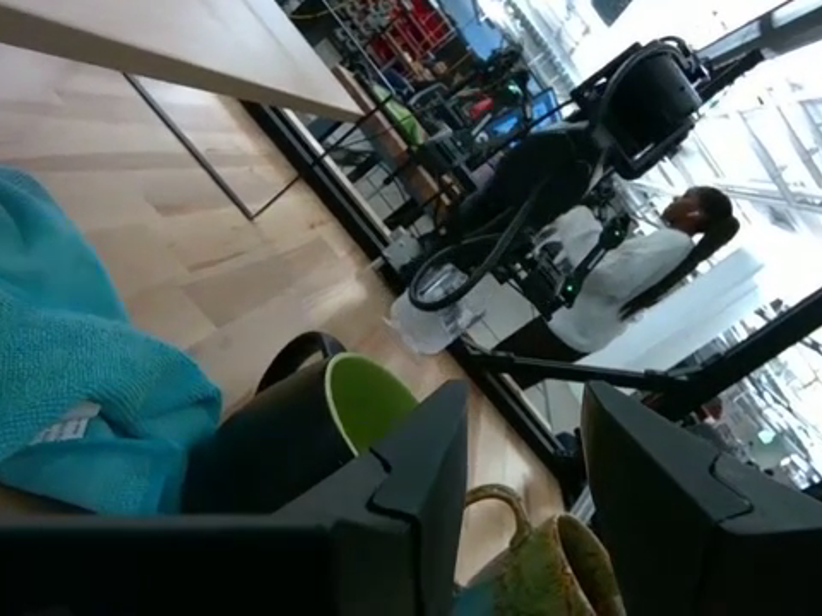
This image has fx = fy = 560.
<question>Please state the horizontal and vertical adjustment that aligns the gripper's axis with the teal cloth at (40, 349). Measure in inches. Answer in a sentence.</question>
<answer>It's 7.3 in left and 1.3 in down in the gripper's frame.</answer>
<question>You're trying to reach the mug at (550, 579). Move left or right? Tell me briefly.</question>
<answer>Should be right.</answer>
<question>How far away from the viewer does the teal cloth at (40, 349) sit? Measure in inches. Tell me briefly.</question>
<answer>Depth: 8.5 in.</answer>
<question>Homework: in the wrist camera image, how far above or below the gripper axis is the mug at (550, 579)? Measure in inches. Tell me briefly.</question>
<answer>A correction of 7.9 in down.</answer>
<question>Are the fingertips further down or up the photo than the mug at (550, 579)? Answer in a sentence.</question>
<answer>The fingertips are further up in the photo.</answer>
